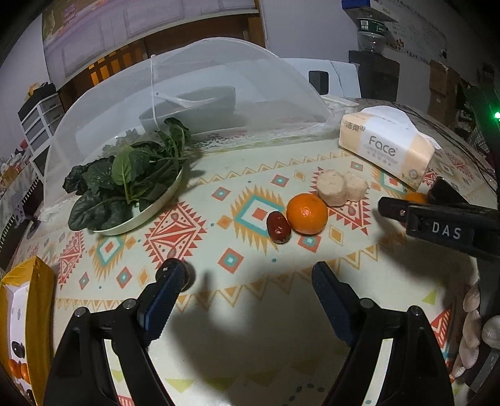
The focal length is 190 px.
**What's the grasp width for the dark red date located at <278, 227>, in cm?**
Looks like 1.9 cm.

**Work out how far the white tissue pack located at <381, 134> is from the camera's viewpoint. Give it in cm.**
About 18.8 cm from the camera.

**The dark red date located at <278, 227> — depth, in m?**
Around 0.158 m.

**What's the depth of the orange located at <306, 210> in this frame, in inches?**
Its depth is about 5.9 in.

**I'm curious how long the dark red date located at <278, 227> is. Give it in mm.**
around 29 mm

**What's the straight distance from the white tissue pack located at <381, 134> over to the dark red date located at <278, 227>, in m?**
Straight line: 0.185 m.

